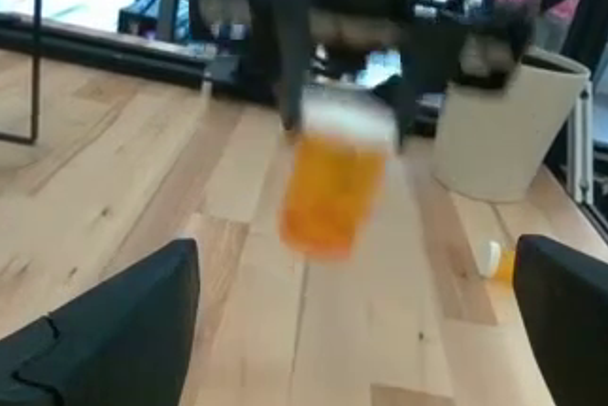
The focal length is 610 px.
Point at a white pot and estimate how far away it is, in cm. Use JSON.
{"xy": [497, 127], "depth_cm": 56.2}
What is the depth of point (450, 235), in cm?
51.5
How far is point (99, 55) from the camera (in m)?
0.736
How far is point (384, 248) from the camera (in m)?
0.471
